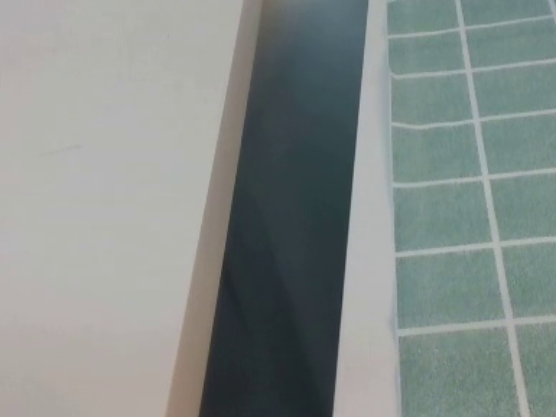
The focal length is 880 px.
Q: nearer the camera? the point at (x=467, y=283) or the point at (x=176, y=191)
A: The point at (x=467, y=283).
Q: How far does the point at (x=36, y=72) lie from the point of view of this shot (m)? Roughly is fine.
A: 0.53 m.
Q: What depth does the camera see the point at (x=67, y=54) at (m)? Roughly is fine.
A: 0.55 m.
